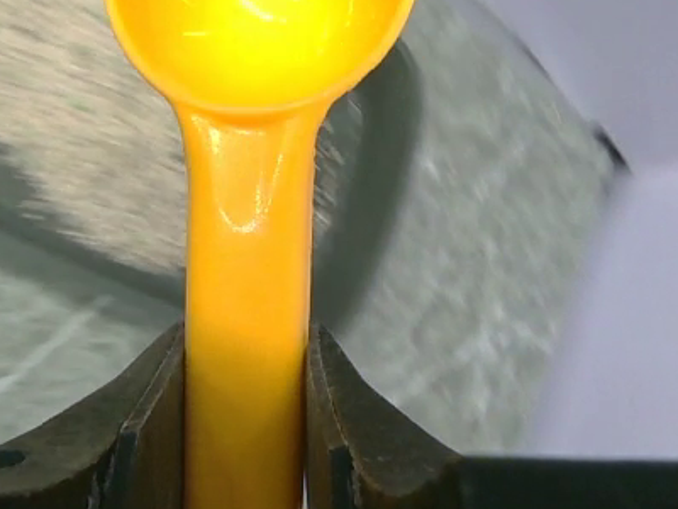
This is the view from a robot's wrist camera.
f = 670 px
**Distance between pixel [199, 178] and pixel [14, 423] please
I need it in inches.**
about 13.7 inches

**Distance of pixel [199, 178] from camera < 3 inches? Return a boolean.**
false

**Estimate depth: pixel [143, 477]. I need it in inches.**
about 3.3 inches

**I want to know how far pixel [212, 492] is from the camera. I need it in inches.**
about 4.6 inches

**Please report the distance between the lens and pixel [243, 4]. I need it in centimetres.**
about 12.2 centimetres

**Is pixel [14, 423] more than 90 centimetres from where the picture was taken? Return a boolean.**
false

